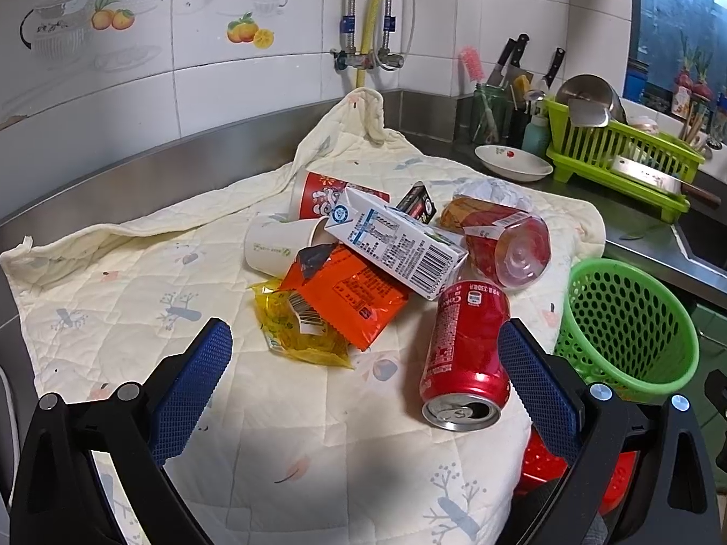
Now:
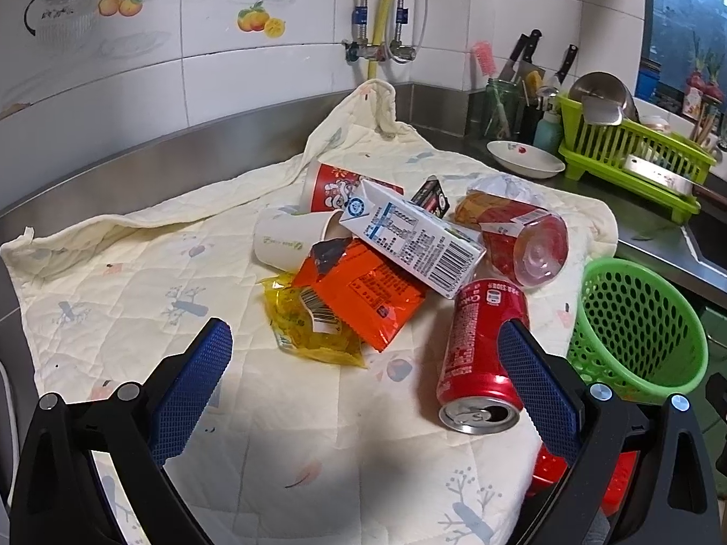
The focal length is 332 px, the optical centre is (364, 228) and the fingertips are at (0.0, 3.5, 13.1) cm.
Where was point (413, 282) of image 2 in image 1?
[396, 284]
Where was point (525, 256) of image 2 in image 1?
[507, 258]
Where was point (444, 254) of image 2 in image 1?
[424, 257]
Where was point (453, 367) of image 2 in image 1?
[434, 365]
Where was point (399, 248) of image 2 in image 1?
[381, 252]
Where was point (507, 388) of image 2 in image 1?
[489, 385]
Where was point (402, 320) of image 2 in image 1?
[385, 321]
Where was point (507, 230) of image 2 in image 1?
[489, 233]
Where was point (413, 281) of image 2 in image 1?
[396, 283]
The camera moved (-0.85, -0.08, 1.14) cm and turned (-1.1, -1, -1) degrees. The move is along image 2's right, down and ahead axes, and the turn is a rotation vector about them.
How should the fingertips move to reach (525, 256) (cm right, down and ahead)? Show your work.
Same point in image 1: (507, 258)
Lens distortion: too large to triangulate
Depth ≈ 26.6 cm
Right of the camera ≈ 14.1 cm
Down from the camera ≈ 2.4 cm
Offset = (right, down, depth) - fingertips = (14.1, 2.4, 26.6) - (0.0, 3.5, 13.1) = (14.1, -1.1, 13.5) cm
Between the fingers? no
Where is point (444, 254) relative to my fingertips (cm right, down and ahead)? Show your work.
Same point in image 1: (424, 257)
Lens distortion: small
Without the rotation = (424, 257) rotated by (1.1, 1, 1) degrees = (429, 252)
Disparity in x = 429 - 444 = -15 px
Pixels from centre = 429 - 364 = 65 px
Depth = (focal length × move right - pixels from centre × move ahead) / disparity = (332 × (-0.85) - 65 × 1.14) / (-15) = (-282.2 - 74.1) / (-15) = -356.3 / (-15) = 23.8 cm
Right of the camera = (x - centre x) × depth / focal length = (444 - 364) × 23.8 / 332 = 5.7 cm
Down from the camera = (y - centre y) × depth / focal length = (254 - 228) × 23.8 / 332 = 1.9 cm
Offset = (right, down, depth) - fingertips = (5.7, 1.9, 23.8) - (0.0, 3.5, 13.1) = (5.7, -1.6, 10.7) cm
Between the fingers? no
